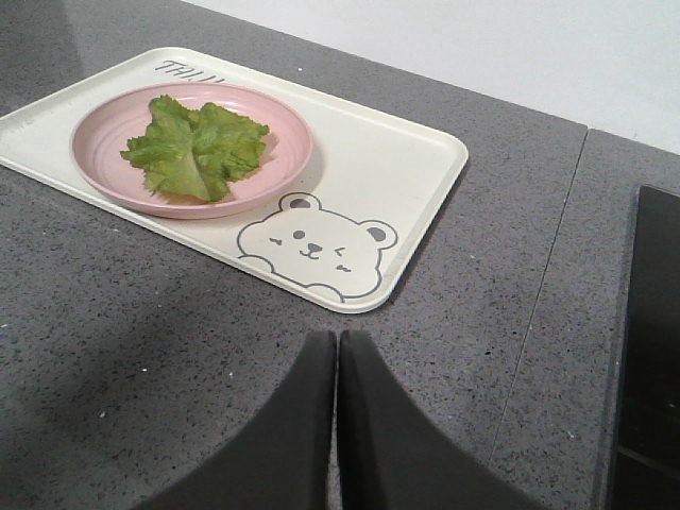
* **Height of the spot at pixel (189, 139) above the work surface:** 3.0cm
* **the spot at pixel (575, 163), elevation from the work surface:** 0.0cm
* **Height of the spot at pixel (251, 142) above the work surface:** 2.9cm
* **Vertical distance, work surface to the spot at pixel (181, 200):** 2.2cm
